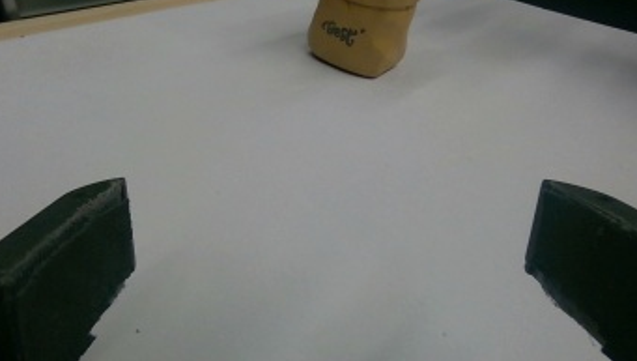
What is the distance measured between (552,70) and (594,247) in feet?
1.351

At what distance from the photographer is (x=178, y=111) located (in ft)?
0.864

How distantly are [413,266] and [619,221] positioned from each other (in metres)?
0.125

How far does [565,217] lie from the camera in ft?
0.268

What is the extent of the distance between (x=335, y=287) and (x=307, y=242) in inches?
1.06

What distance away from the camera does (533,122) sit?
0.326 metres

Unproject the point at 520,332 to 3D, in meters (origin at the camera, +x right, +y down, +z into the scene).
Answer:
(0.083, 0.062, 0.175)

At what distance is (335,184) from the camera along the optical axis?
0.230 metres

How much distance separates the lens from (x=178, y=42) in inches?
13.78

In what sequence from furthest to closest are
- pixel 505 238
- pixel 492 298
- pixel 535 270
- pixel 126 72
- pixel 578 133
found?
1. pixel 578 133
2. pixel 126 72
3. pixel 505 238
4. pixel 492 298
5. pixel 535 270

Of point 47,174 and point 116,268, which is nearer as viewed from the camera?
point 116,268

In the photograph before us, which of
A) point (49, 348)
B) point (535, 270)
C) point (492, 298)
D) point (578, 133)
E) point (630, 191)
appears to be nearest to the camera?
point (49, 348)

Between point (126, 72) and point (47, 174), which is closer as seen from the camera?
point (47, 174)

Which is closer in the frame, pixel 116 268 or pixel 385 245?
pixel 116 268

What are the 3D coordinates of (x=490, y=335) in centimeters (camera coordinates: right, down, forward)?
(6.9, 6.3, 17.1)

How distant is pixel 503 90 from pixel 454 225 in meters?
0.199

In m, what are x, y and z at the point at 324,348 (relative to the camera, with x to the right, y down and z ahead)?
(0.002, 0.063, 0.154)

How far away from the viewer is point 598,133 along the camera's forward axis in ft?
1.073

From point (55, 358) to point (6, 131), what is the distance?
0.221m

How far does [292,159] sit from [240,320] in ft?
0.355

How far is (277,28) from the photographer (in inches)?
16.03

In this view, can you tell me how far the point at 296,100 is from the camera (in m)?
0.298

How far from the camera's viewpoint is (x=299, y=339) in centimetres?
15.5
